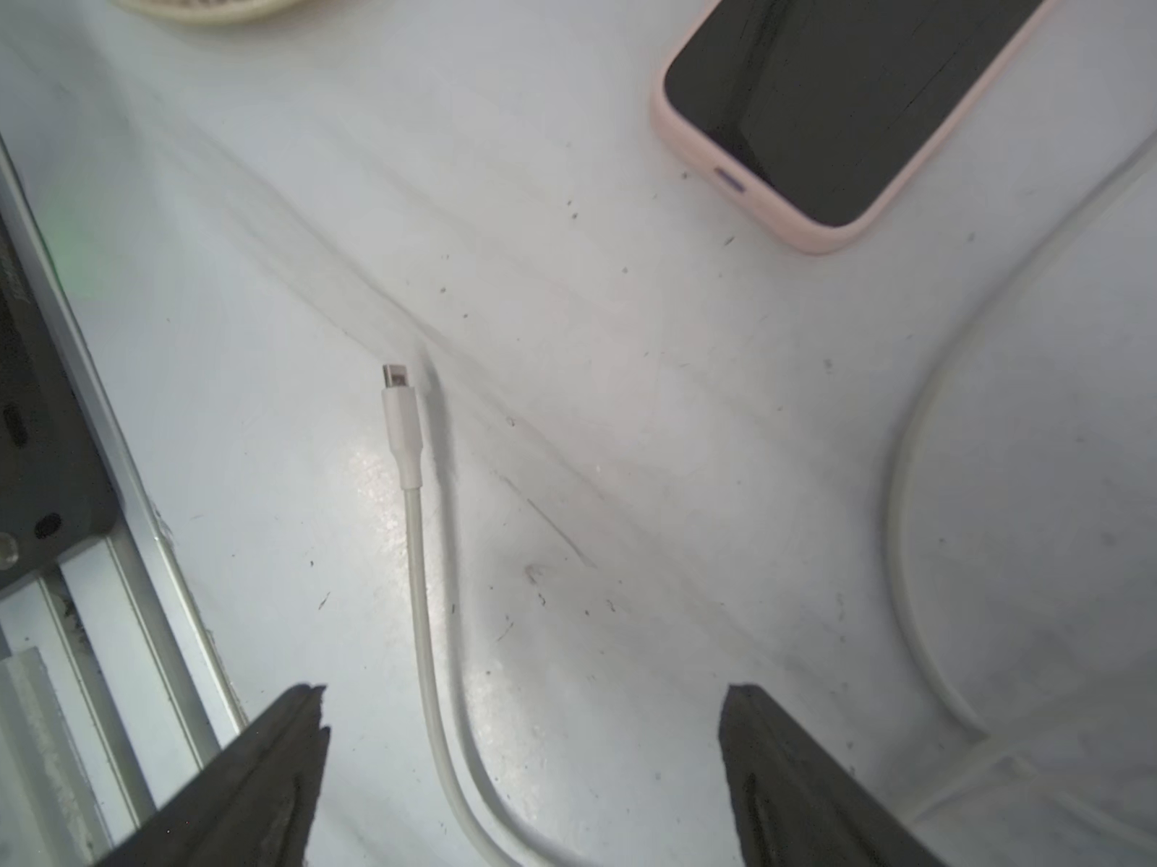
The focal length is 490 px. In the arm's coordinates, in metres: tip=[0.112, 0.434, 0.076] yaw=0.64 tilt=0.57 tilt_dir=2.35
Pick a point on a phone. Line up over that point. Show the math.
Phone: pixel (808, 100)
Spot straight below the gripper: (546, 626)
Offset right in the image ≈ 0.078 m
Offset up in the image ≈ 0.148 m
Image right, in the arm's axes = (cos(yaw), sin(yaw)) = (cos(0.64), sin(0.64)) = (0.802, 0.597)
Image up, in the arm's axes = (-sin(yaw), cos(yaw)) = (-0.597, 0.802)
Move = offset right × image right + offset up × image up = 0.078 × (0.802, 0.597) + 0.148 × (-0.597, 0.802) = (-0.026, 0.165) m
New position = tip + move = (0.112, 0.434) + (-0.026, 0.165) = (0.086, 0.599) m
Length of the move = √((-0.026)² + 0.165²) = 0.167 m
Lined up to begin with (within 0.02 m)? 0.167 ≥ 0.02, so no
